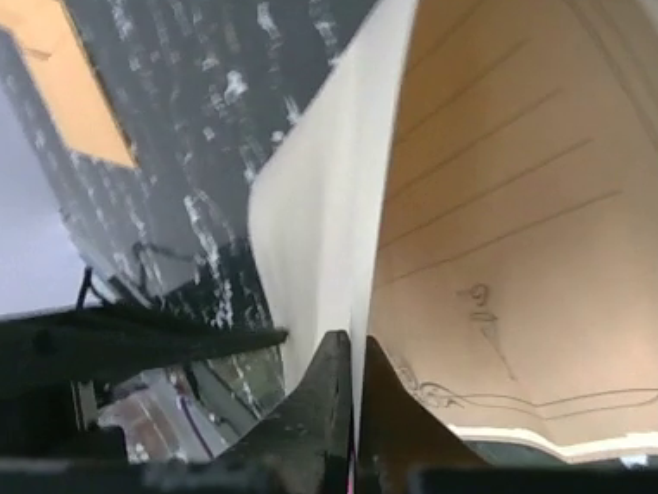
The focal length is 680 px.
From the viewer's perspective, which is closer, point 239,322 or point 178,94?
point 178,94

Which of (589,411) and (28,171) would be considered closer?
(589,411)

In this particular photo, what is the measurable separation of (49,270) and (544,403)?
903 mm

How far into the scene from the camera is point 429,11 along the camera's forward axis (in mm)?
149

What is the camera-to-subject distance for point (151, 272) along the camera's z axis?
603 mm

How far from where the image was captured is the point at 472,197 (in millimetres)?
167

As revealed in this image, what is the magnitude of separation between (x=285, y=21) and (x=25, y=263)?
836 mm

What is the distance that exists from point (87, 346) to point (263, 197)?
97 millimetres

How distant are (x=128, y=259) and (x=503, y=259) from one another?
1.816 ft

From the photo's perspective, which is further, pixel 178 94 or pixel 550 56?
pixel 178 94

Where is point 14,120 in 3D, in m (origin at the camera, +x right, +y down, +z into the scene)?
(-0.391, -0.158, 0.859)

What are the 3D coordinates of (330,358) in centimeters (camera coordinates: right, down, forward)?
(0.0, 2.1, 12.5)

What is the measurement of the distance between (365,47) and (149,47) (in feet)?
0.600

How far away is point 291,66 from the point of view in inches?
8.80

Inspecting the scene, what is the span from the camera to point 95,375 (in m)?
0.227

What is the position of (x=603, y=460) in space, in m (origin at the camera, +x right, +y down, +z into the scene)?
(0.072, 0.056, 0.172)

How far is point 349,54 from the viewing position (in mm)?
190

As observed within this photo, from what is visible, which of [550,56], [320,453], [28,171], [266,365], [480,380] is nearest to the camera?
[320,453]

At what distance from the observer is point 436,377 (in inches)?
8.52

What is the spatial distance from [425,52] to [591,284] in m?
0.065

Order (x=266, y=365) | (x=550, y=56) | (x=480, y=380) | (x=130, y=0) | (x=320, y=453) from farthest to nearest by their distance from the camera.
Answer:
(x=266, y=365) > (x=130, y=0) > (x=480, y=380) > (x=550, y=56) > (x=320, y=453)

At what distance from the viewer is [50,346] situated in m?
0.224

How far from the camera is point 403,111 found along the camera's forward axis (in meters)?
0.171
